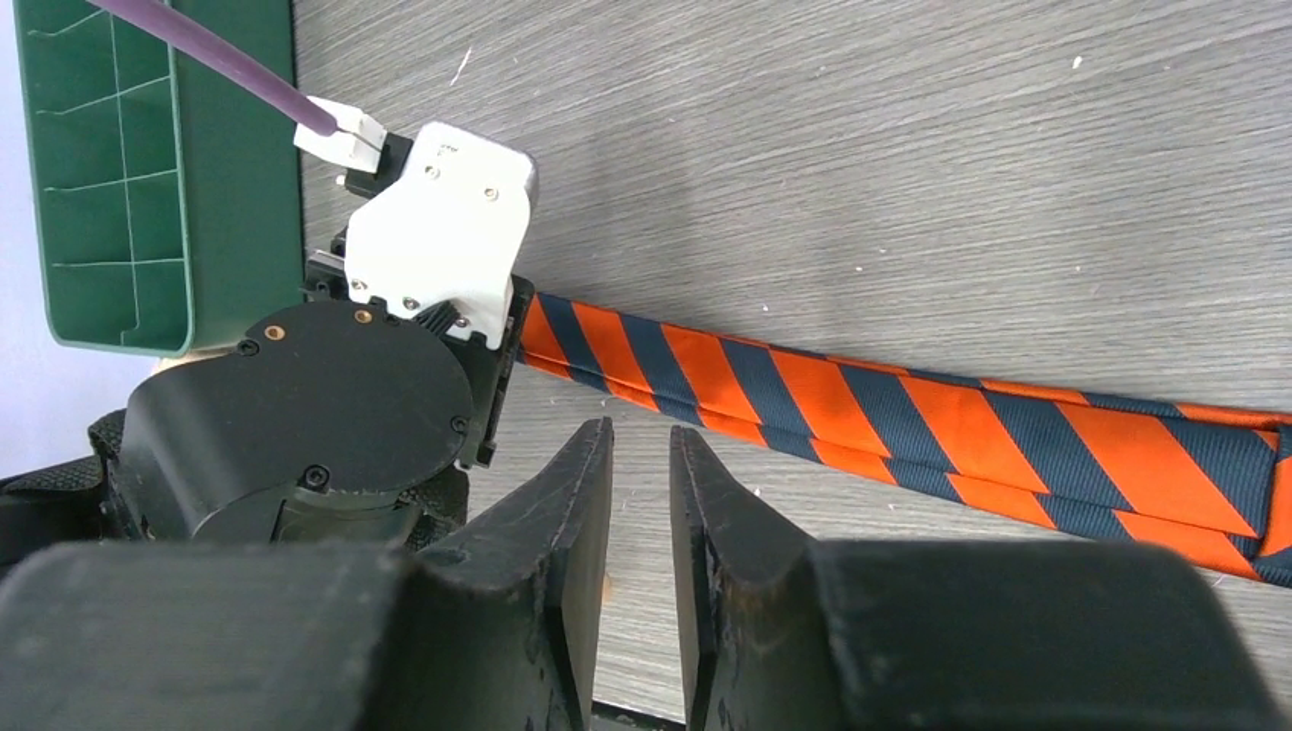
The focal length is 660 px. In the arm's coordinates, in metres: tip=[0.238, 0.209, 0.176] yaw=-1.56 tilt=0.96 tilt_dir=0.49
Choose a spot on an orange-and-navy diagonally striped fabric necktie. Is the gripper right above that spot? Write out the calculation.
Orange-and-navy diagonally striped fabric necktie: at (1096, 465)
Spot straight below the gripper: (841, 387)
Error right in the image ~ 0.091 m
Error up in the image ~ -0.023 m
Image right, in the arm's axes = (cos(yaw), sin(yaw)) = (cos(-1.56), sin(-1.56)) = (0.011, -1.000)
Image up, in the arm's axes = (-sin(yaw), cos(yaw)) = (1.000, 0.011)
Move = error right * image right + error up * image up = 0.091 * (0.011, -1.000) + (-0.023) * (1.000, 0.011) = (-0.022, -0.091) m
New position = tip + move = (0.238, 0.209) + (-0.022, -0.091) = (0.216, 0.118) m
Length of the move = sqrt((-0.022)**2 + (-0.091)**2) = 0.094 m
Lined up (within 0.02 m)? 0.094 >= 0.02, so no
